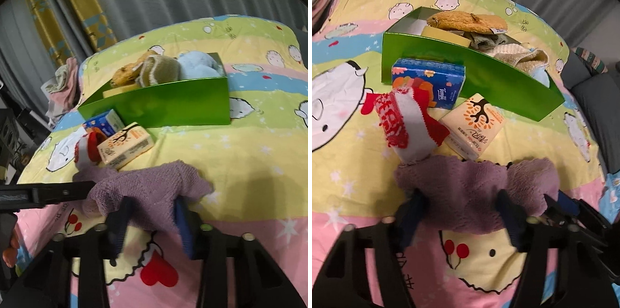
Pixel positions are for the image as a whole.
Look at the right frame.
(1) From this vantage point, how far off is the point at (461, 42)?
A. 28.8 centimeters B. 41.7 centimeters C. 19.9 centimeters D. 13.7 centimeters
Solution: D.
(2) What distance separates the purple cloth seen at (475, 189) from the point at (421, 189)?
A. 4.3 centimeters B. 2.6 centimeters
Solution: A.
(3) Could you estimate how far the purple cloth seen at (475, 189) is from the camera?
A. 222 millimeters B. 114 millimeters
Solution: B.
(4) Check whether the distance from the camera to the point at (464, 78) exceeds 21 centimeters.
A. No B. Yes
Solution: A.
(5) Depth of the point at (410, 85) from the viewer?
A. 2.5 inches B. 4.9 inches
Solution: B.
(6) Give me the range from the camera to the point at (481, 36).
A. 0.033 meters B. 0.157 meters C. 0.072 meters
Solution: B.
